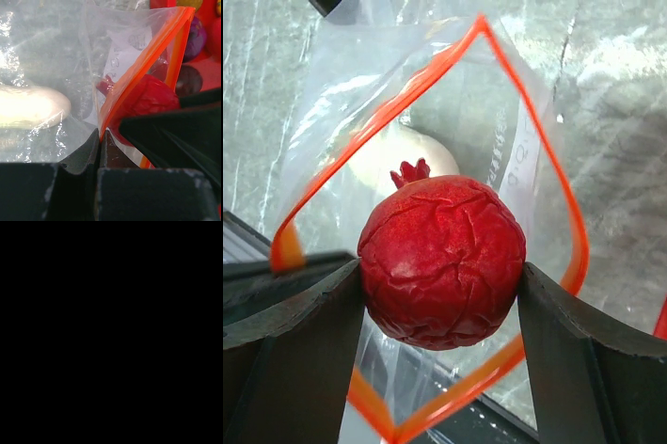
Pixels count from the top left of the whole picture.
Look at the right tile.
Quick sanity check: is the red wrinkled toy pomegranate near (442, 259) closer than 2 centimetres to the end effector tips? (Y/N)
N
